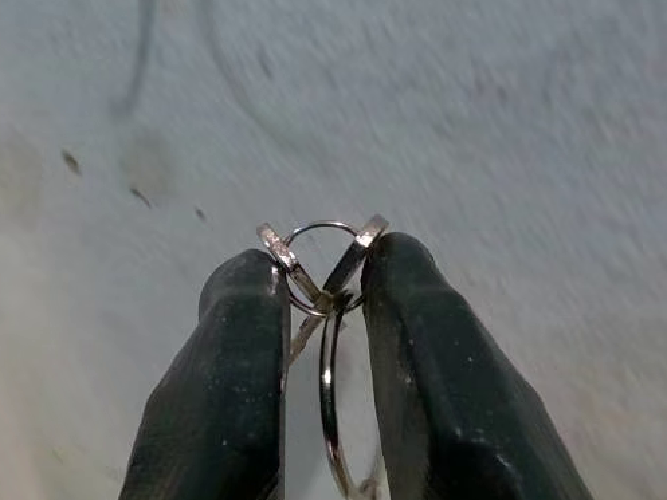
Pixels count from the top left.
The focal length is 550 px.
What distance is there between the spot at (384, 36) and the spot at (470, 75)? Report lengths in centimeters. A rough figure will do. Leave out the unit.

2

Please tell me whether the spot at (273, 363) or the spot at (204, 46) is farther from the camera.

spot at (204, 46)

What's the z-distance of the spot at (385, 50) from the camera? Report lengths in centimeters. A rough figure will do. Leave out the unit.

10

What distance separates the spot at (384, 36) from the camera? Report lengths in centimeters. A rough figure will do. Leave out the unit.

10

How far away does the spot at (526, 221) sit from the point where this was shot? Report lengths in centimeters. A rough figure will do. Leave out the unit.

10

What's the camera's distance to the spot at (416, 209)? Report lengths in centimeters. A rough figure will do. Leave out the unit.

10

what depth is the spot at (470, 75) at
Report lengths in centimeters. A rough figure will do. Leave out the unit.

10

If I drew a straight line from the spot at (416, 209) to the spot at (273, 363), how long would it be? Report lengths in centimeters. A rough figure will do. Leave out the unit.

5

